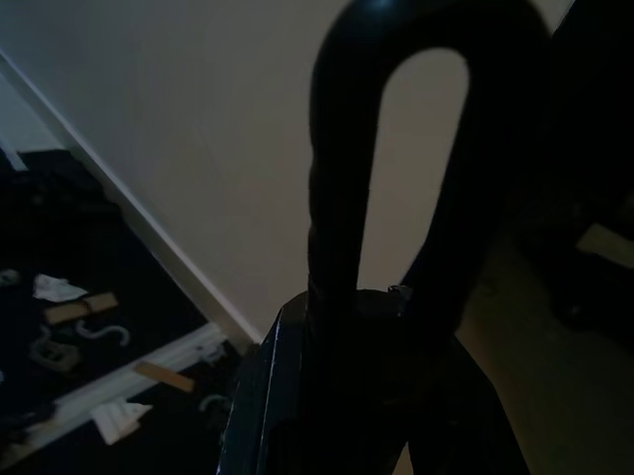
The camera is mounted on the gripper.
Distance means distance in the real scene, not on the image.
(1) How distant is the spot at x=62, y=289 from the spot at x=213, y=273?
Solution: 0.305m
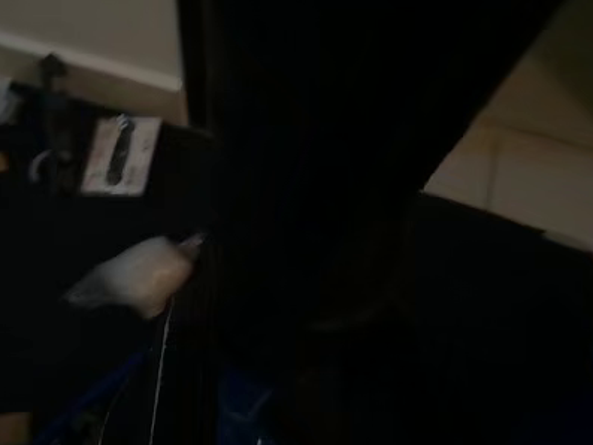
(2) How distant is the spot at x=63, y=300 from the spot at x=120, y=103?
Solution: 0.247m
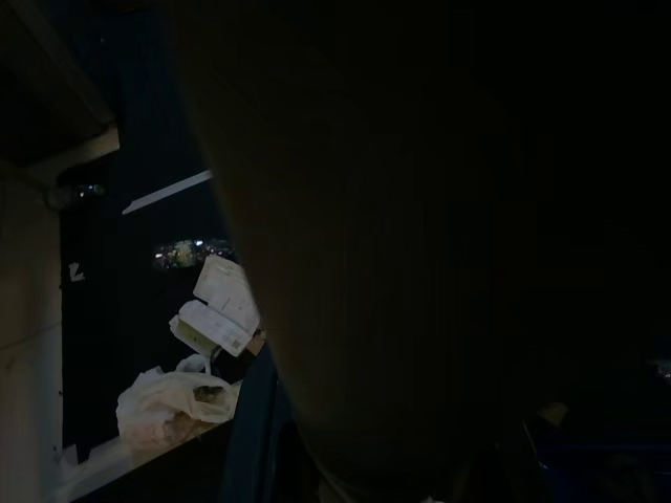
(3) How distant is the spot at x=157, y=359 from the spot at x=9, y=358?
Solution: 0.306m
